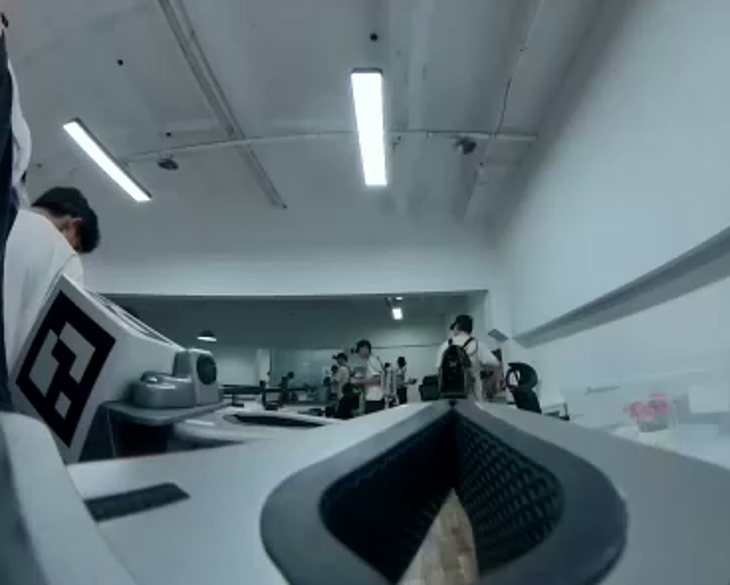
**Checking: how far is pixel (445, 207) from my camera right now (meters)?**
3.90 metres

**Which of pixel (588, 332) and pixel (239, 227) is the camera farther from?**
Pixel (239, 227)

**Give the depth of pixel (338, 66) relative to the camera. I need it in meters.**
2.14 metres

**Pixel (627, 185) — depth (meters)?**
1.15 metres

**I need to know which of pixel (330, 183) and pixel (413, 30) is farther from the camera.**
Pixel (330, 183)

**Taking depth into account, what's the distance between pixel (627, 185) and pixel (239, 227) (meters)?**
4.48 metres

